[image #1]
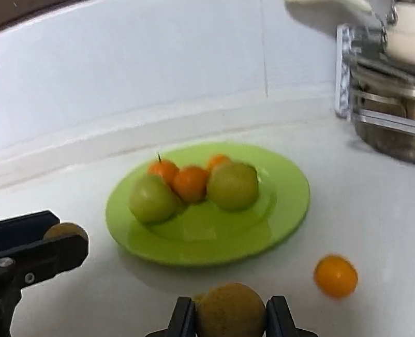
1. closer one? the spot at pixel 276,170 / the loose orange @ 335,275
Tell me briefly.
That's the loose orange @ 335,275.
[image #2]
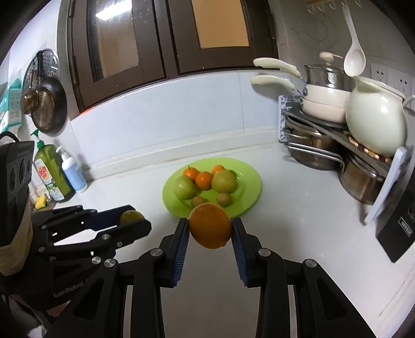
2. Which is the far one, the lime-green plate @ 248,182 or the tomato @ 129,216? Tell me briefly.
The lime-green plate is the farther one.
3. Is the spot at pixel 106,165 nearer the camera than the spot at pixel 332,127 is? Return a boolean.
False
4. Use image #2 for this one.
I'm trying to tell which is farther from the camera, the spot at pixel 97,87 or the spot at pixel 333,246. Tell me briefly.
It would be the spot at pixel 97,87.
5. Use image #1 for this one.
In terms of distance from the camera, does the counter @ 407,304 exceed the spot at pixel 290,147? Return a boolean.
False
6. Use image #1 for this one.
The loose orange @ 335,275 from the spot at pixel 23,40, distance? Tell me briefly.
Straight line: 49.7 cm.
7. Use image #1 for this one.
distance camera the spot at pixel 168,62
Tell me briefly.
46.0 cm, roughly.
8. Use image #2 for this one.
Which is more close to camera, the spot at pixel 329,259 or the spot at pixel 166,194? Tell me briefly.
The spot at pixel 329,259.
